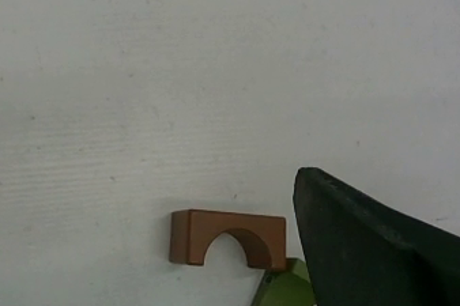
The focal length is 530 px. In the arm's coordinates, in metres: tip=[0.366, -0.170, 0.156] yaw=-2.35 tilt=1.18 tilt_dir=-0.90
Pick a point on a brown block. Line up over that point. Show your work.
Brown block: pixel (260, 235)
Where the gripper would land: (60, 249)
Error right in the picture ≈ 0.108 m
Error up in the picture ≈ 0.008 m
Picture right, in the arm's axes = (cos(yaw), sin(yaw)) = (cos(-2.35), sin(-2.35)) = (-0.703, -0.711)
Picture up, in the arm's axes = (-sin(yaw), cos(yaw)) = (0.711, -0.703)
Move = error right × picture right + error up × picture up = 0.108 × (-0.703, -0.711) + 0.008 × (0.711, -0.703) = (-0.070, -0.082) m
New position = tip + move = (0.366, -0.170) + (-0.070, -0.082) = (0.296, -0.252) m
Length of the move = √((-0.070)² + (-0.082)²) = 0.108 m
Already lined up (within 0.02 m)? 0.108 ≥ 0.02, so no
